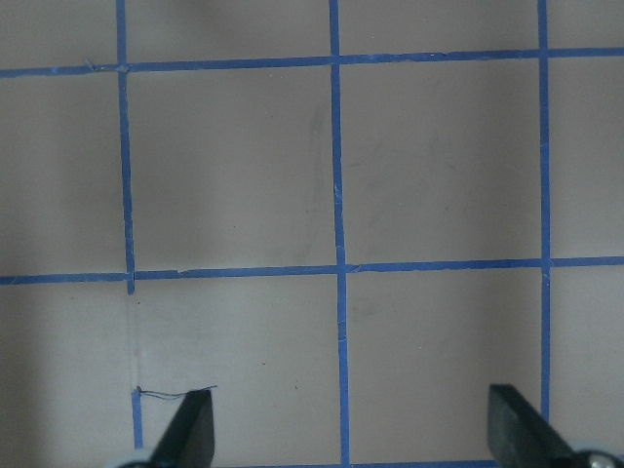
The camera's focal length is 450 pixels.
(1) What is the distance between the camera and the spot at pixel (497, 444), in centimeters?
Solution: 13.8 centimeters
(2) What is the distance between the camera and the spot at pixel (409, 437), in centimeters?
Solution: 54.1 centimeters
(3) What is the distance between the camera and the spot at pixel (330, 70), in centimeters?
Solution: 51.8 centimeters
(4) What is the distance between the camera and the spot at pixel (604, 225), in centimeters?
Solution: 52.6 centimeters
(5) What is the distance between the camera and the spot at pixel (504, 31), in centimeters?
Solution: 51.4 centimeters
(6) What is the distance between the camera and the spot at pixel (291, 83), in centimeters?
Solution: 51.8 centimeters
